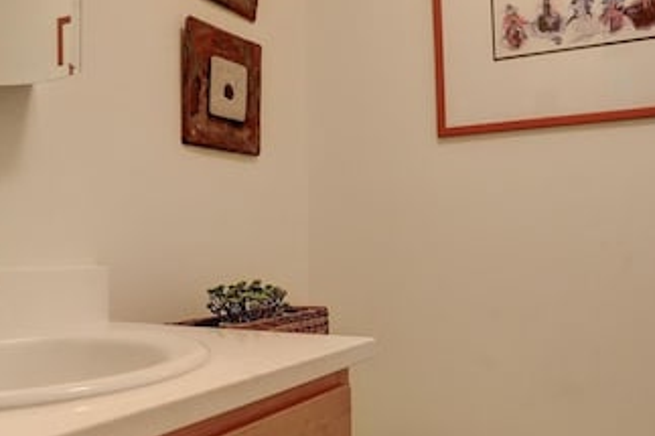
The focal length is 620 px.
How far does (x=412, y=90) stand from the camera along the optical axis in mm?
1639

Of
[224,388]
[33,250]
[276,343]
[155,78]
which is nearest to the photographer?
[224,388]

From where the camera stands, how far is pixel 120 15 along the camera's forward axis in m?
1.23

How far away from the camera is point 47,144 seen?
42.7 inches

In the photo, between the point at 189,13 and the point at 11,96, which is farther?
the point at 189,13

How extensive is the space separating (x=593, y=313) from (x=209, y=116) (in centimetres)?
99

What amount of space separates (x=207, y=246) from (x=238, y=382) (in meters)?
0.79

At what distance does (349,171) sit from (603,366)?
82 cm

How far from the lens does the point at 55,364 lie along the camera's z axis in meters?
0.90

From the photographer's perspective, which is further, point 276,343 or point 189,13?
point 189,13

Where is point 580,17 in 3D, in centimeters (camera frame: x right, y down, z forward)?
(59, -47, 142)

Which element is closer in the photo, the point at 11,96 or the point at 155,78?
the point at 11,96

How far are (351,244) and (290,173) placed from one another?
256 millimetres

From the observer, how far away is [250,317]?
119 centimetres

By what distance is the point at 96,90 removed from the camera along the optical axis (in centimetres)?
118

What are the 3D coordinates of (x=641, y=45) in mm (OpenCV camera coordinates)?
(707, -385, 1357)

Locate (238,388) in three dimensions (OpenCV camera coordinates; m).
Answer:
(-0.09, 0.18, 0.64)

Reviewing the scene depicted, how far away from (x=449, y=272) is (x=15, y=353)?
1.01m

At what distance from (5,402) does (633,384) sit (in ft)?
4.21

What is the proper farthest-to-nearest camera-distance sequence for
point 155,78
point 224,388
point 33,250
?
point 155,78
point 33,250
point 224,388

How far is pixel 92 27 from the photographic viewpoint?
3.86ft

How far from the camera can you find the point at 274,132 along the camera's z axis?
166 cm

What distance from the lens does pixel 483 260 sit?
1.52 meters
